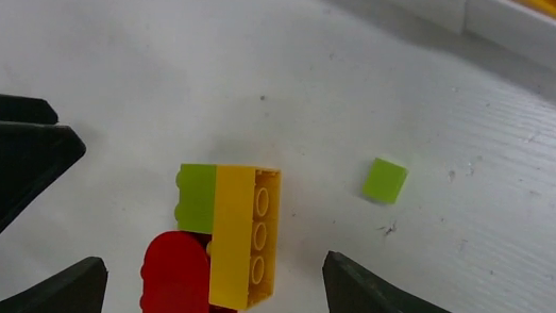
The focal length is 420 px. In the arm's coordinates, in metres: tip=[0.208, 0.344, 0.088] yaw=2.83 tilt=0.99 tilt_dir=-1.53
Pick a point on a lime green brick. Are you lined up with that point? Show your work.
Lime green brick: pixel (386, 179)
Where the gripper would land if lowered straight down: (263, 254)
Gap right in the image ≈ 0.052 m
Gap up in the image ≈ 0.031 m
Image right, in the arm's axes = (cos(yaw), sin(yaw)) = (cos(2.83), sin(2.83)) = (-0.952, 0.307)
Image up, in the arm's axes = (-sin(yaw), cos(yaw)) = (-0.307, -0.952)
Move = gap right × image right + gap up × image up = 0.052 × (-0.952, 0.307) + 0.031 × (-0.307, -0.952) = (-0.059, -0.014) m
Target = tip + move = (0.208, 0.344) + (-0.059, -0.014) = (0.149, 0.330) m
Length of the move = √((-0.059)² + (-0.014)²) = 0.061 m
Lined up (within 0.02 m)? 0.061 ≥ 0.02, so no
